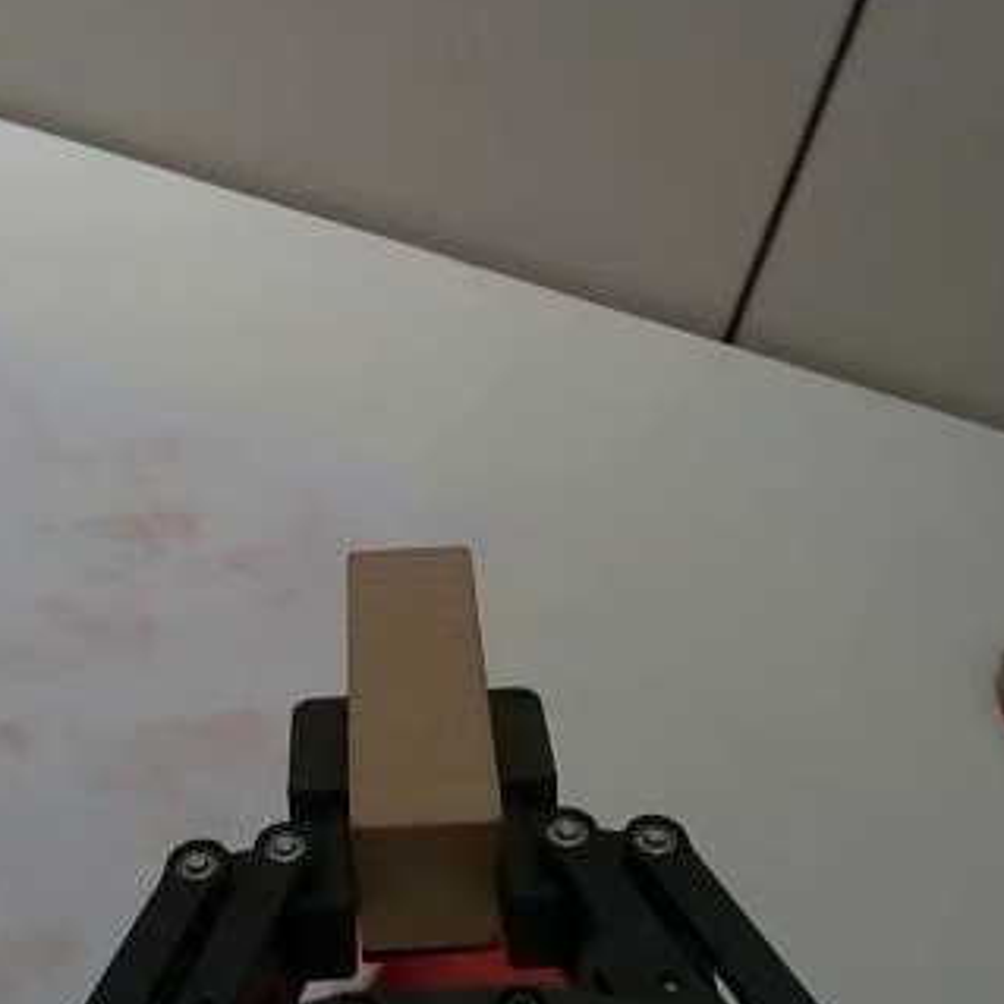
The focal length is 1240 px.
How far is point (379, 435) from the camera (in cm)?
35.9
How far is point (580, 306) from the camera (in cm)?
46.0
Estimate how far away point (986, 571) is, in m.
0.37
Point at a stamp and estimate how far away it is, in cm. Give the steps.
Pixel: (417, 671)
Opposite edges: (418, 548), (427, 954)
Apparent span = √((427 − 418)² + (954 − 548)²) = 406 px
Physical span ≈ 5.2 cm
Distance from the camera = focal length × physical span ÷ apparent span = 1240 × 5.2 ÷ 406 = 15.9 cm
